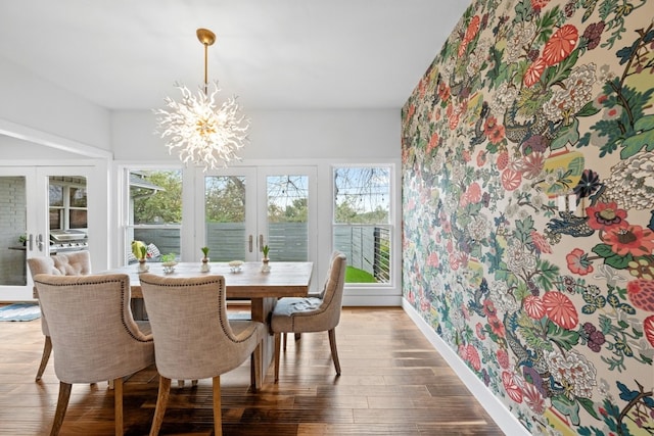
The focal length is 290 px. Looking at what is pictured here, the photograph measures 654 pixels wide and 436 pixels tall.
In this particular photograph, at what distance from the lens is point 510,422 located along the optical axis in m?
1.66

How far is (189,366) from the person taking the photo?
5.17 feet

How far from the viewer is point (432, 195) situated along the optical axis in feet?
9.27

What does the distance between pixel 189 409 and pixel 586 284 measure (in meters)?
2.32

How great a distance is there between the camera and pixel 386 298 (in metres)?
4.12

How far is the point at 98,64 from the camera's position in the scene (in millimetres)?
2896

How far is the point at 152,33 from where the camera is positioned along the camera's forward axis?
7.87 ft

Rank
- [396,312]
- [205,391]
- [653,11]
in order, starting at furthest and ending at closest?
[396,312] > [205,391] > [653,11]

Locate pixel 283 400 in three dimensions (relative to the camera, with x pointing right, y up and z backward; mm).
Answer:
(-302, -1270, -2033)

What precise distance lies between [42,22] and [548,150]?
3.56m

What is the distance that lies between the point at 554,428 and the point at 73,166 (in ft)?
18.8

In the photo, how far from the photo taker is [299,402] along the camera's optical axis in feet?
6.59

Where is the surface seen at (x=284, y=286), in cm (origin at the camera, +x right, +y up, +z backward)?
(-29, -47, -200)

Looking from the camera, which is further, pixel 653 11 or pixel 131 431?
pixel 131 431

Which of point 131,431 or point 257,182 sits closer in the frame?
point 131,431

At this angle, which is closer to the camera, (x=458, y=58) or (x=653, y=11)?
(x=653, y=11)

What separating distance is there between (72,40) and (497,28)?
10.8 ft

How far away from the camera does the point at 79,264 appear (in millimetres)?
2646

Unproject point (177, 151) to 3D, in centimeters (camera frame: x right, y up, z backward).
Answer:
(-210, 93, -411)

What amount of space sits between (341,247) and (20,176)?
4.72 m

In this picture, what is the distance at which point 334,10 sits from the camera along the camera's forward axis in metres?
2.15

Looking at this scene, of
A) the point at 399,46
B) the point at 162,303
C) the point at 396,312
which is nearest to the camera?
the point at 162,303

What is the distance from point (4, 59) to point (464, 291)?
15.2ft
